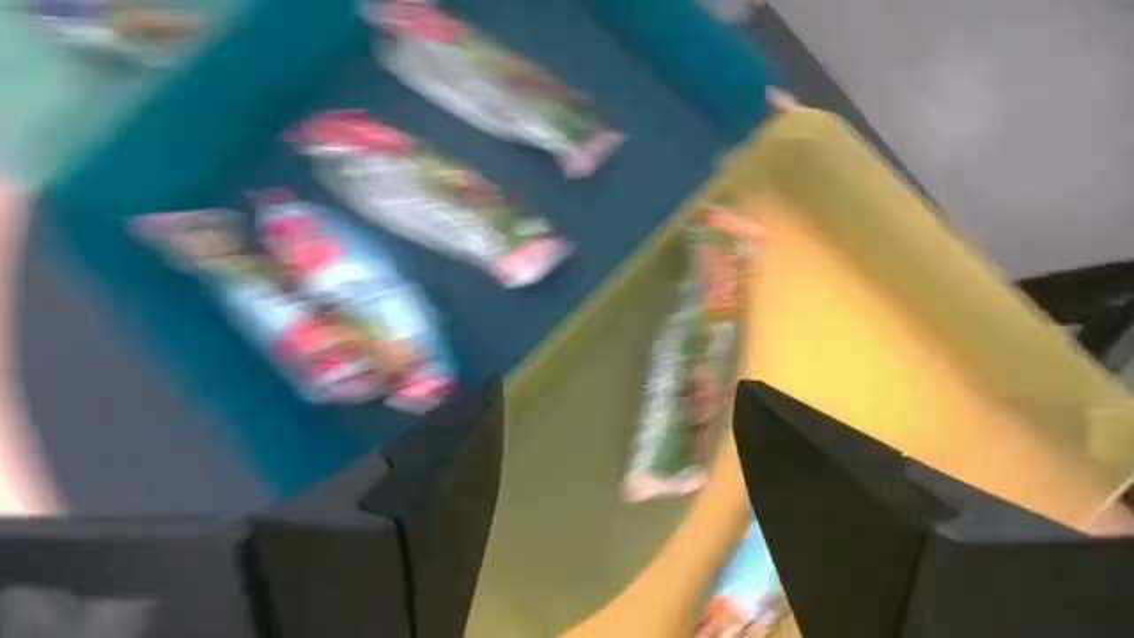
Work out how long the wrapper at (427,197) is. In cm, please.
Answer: close to 15.3 cm
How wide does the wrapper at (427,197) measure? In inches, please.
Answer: 1.7 in or so.
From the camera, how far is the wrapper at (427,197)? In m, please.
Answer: Roughly 0.267 m from the viewpoint.
